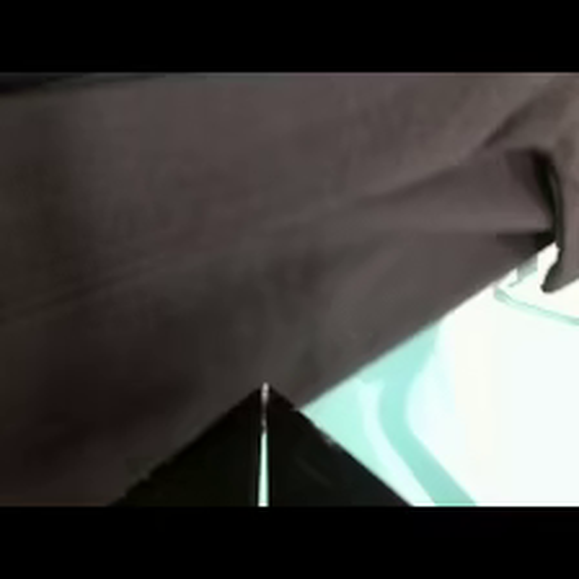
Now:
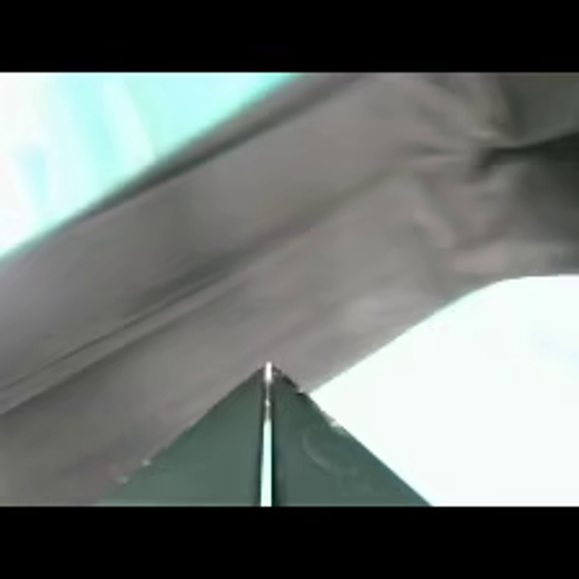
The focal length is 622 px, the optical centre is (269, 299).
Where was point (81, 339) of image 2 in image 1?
out of view
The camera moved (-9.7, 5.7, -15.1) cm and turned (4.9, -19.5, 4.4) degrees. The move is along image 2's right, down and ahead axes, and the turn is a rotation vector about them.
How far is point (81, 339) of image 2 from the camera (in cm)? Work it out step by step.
Match in image 1: out of view, so can't triangulate
Depth by eye ≈ 28.3 cm
